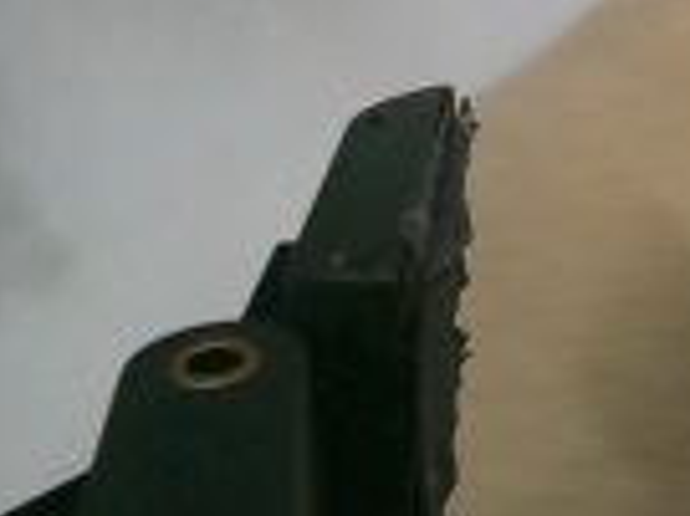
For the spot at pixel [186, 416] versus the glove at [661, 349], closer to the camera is the spot at pixel [186, 416].
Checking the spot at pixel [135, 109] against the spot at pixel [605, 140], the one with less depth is the spot at pixel [605, 140].
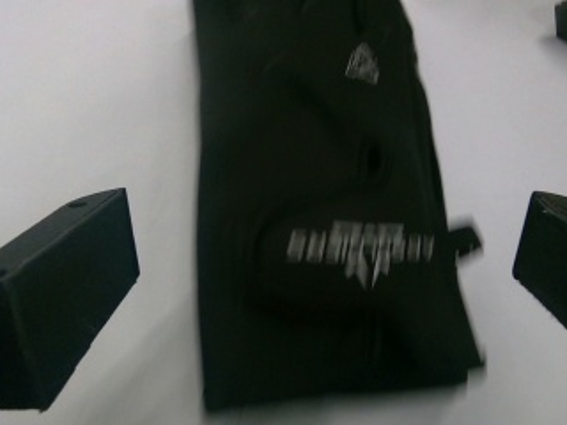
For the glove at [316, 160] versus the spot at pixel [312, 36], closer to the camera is the glove at [316, 160].
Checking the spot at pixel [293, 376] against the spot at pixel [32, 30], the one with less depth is the spot at pixel [293, 376].
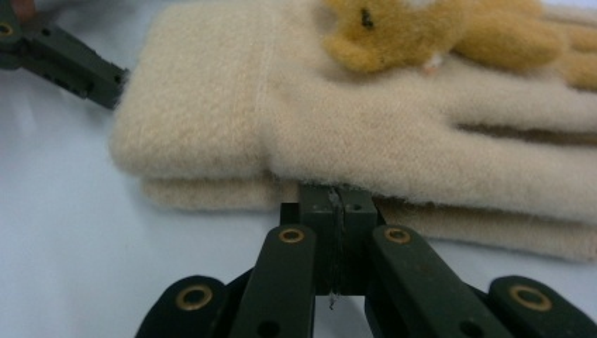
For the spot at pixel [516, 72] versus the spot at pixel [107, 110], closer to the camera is the spot at pixel [516, 72].
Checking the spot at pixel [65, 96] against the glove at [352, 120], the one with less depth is the glove at [352, 120].
